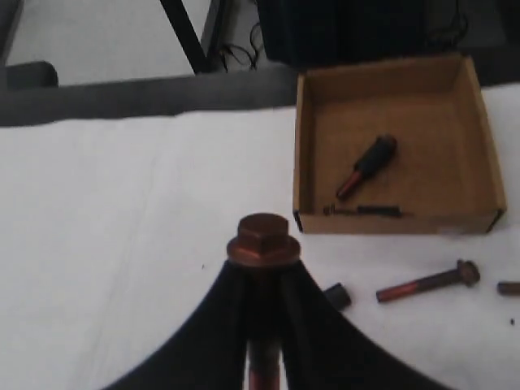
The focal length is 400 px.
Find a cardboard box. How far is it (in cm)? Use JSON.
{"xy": [390, 222], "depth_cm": 29.2}
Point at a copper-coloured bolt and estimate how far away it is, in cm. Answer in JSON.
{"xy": [262, 242], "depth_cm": 10.0}
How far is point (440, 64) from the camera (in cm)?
36.1
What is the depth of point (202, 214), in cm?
35.7
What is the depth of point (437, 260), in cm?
29.2
